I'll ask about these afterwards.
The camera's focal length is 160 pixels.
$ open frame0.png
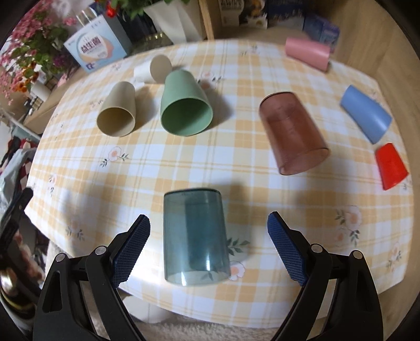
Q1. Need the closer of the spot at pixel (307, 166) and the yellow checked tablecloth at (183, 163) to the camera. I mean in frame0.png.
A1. The spot at pixel (307, 166) is closer.

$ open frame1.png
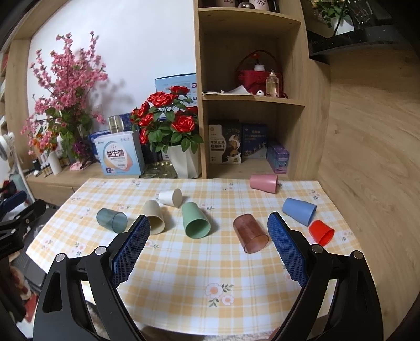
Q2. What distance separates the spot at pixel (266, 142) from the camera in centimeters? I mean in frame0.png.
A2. I'd say 22.2 centimeters.

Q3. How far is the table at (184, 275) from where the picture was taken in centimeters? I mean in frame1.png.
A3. Its depth is about 33.1 centimeters.

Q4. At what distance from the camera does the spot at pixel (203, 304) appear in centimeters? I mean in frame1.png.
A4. Approximately 26.4 centimeters.

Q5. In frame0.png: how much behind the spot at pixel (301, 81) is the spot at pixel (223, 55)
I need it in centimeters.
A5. 5.6 centimeters.

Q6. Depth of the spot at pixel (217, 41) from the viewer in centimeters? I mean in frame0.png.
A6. The depth is 33.6 centimeters.

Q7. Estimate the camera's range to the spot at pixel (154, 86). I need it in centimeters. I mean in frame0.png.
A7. It's 30.5 centimeters away.

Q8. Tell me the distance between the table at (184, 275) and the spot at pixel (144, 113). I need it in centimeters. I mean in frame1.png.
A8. approx 58.4 centimeters

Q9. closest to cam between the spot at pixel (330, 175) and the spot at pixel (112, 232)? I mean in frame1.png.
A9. the spot at pixel (112, 232)

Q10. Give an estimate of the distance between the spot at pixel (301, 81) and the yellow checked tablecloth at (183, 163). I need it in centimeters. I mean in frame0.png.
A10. Roughly 29.0 centimeters.

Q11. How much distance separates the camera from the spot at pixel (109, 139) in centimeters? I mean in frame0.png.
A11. 27.8 centimeters, roughly.

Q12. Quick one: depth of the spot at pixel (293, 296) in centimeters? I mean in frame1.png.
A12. The spot at pixel (293, 296) sits about 24.8 centimeters away.

